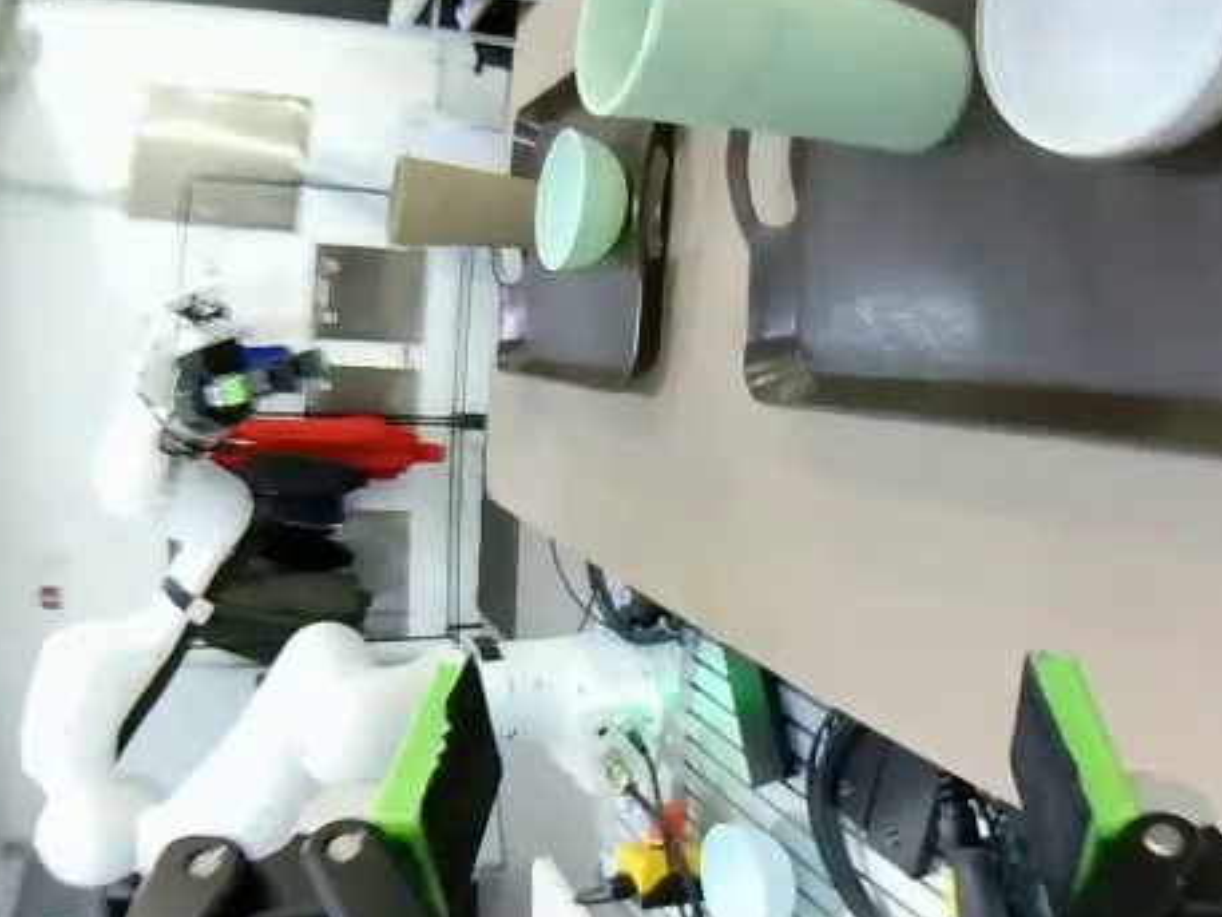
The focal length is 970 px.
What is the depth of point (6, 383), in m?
3.65
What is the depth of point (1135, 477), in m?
0.34
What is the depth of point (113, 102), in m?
3.72
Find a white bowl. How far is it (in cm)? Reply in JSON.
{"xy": [1121, 4], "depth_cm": 32.5}
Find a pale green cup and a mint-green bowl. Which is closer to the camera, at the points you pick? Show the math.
Pale green cup: pixel (707, 30), depth ≈ 34.1 cm
Mint-green bowl: pixel (594, 167), depth ≈ 70.8 cm
Depths: 34.1 < 70.8
Answer: pale green cup
